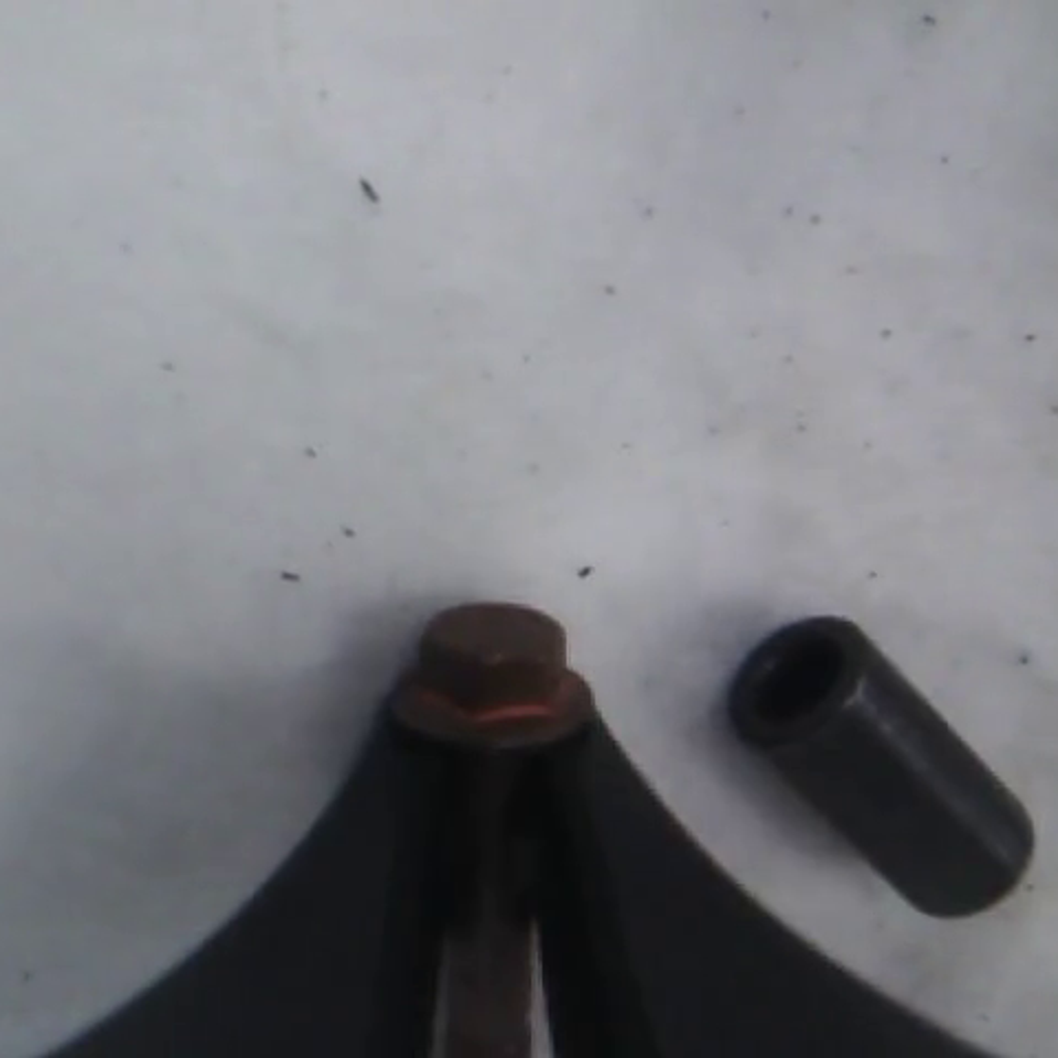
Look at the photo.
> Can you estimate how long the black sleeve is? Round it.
About 4 cm.
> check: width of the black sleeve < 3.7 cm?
Yep.
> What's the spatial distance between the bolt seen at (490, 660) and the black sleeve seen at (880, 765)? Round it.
About 4 cm.
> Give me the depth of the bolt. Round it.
About 10 cm.
